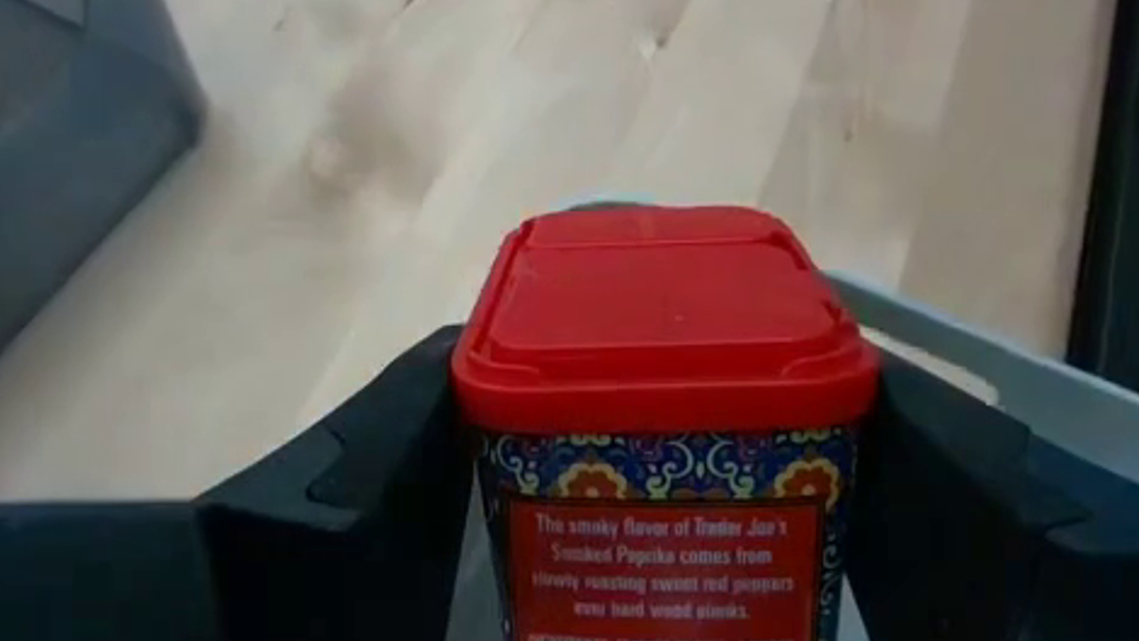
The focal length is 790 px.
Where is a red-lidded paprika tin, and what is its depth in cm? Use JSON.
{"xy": [666, 367], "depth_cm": 7.8}
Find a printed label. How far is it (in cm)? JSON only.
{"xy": [644, 576], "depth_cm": 8.2}
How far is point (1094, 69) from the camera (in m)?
0.266
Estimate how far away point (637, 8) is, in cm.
27.4
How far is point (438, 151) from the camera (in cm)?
24.9
